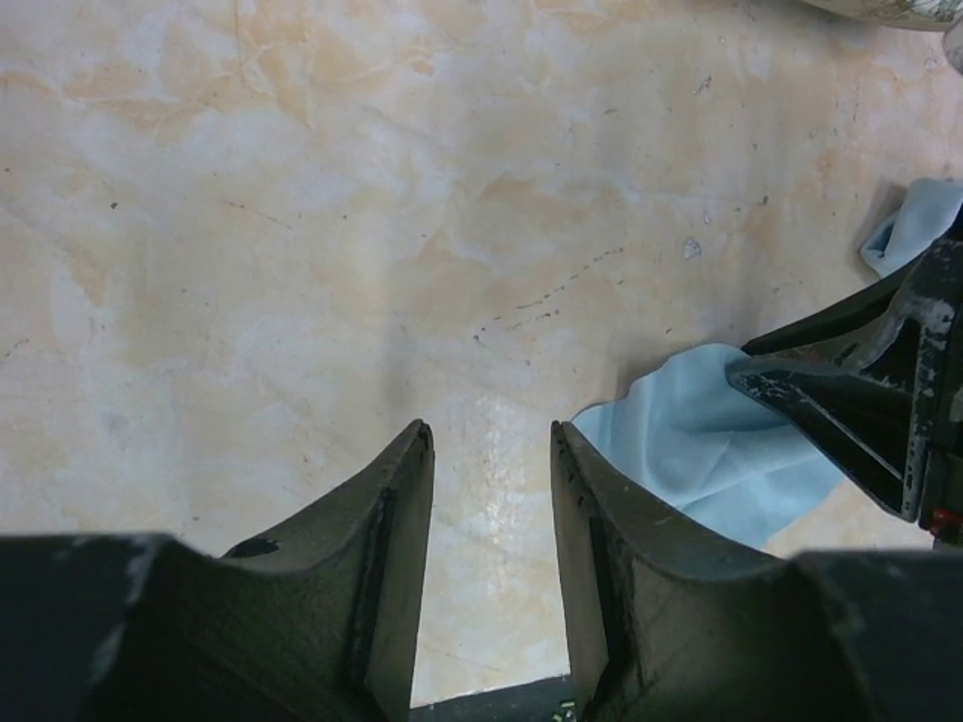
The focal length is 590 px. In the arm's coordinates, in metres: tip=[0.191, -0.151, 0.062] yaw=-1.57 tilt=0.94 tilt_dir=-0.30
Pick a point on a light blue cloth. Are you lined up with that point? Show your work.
Light blue cloth: at (719, 458)
Where the gripper would land if lowered vertically: (437, 421)
Offset right in the picture ≈ 0.102 m
Offset up in the picture ≈ -0.016 m
Picture right, in the arm's axes = (cos(yaw), sin(yaw)) = (cos(-1.57), sin(-1.57)) = (0.001, -1.000)
Picture up, in the arm's axes = (-sin(yaw), cos(yaw)) = (1.000, 0.001)
Move = offset right * picture right + offset up * picture up = 0.102 * (0.001, -1.000) + (-0.016) * (1.000, 0.001) = (-0.016, -0.102) m
Target = tip + move = (0.191, -0.151) + (-0.016, -0.102) = (0.175, -0.253) m
Distance to move = sqrt((-0.016)^2 + (-0.102)^2) = 0.103 m
Lined up (within 0.02 m)? 0.103 >= 0.02, so no
